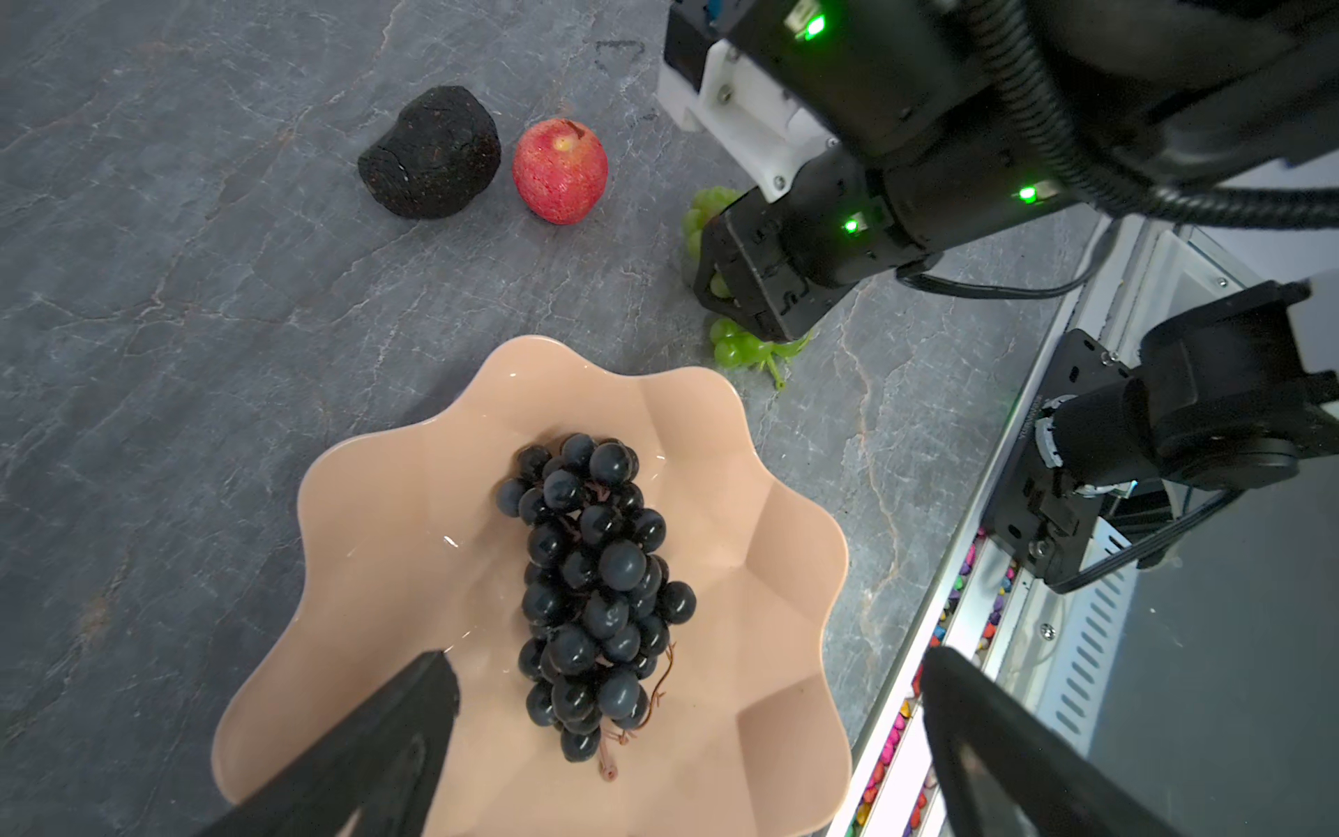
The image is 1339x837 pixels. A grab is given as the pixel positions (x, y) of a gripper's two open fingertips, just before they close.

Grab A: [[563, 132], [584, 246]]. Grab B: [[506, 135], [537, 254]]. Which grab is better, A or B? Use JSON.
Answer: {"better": "A", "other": "slips"}

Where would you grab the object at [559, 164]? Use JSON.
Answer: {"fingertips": [[513, 230], [623, 167]]}

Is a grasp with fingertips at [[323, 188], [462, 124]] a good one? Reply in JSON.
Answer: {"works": false, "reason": "finger_hits_object"}

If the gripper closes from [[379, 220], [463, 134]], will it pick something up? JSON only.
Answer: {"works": false, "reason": "finger_hits_object"}

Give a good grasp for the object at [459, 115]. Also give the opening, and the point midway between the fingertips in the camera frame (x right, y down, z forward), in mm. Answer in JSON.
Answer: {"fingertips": [[371, 206], [502, 140]], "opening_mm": 90, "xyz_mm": [-146, -139, 291]}

